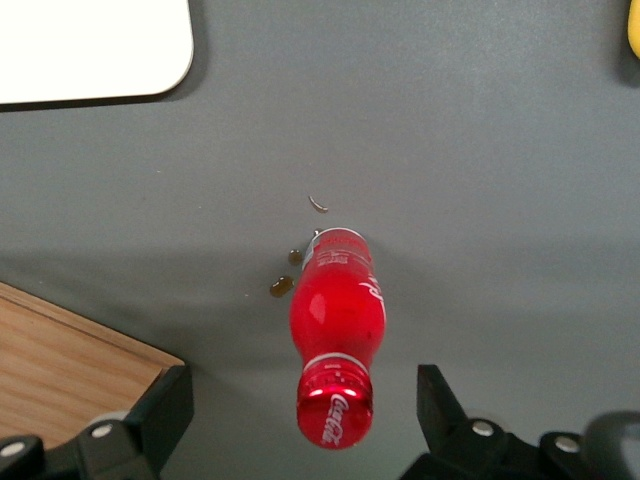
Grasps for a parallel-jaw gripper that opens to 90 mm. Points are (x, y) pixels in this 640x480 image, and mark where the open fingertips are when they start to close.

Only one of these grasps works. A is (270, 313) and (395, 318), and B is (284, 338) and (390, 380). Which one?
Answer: B

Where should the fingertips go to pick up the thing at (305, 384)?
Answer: [[273, 358], [395, 354]]

